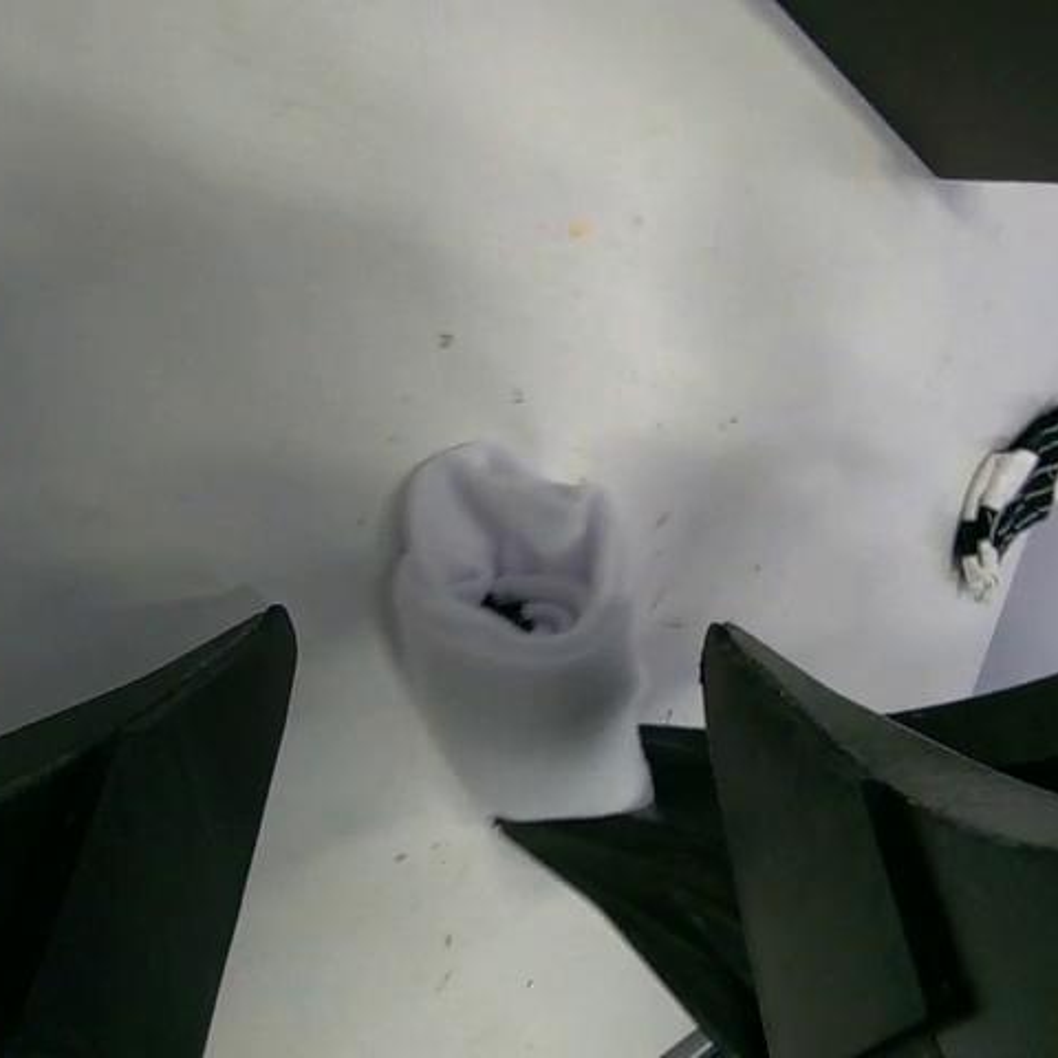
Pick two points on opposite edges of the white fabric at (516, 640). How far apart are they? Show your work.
Real span ≈ 8.0 cm
Opposite edges: (489, 447), (542, 815)
Span in pixels = √((542 − 489)² + (815 − 447)²) = 372 px
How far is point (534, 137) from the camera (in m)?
0.17
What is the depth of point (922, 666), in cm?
52.1
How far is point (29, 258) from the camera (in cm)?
11.7
